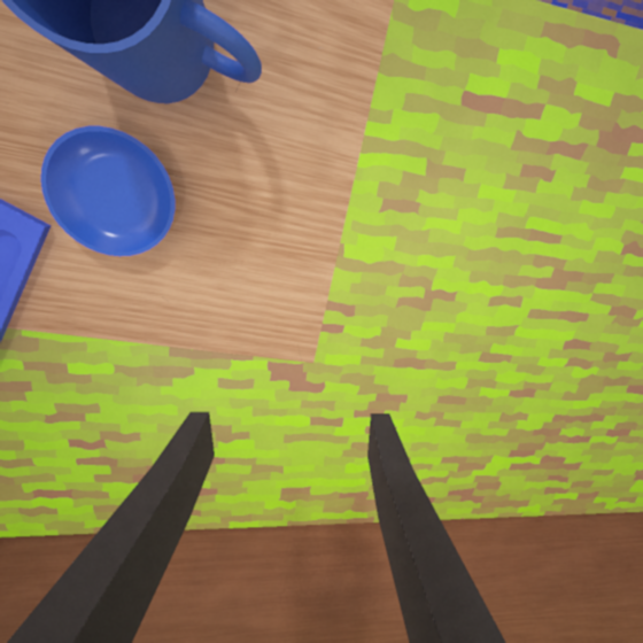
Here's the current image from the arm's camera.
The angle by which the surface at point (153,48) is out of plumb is 0 degrees.
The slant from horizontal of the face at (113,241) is 41 degrees.
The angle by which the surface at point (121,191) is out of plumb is 90 degrees.
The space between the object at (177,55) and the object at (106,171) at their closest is 24 millimetres.
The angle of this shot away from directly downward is 24 degrees.
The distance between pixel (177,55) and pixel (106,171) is 108 millimetres.
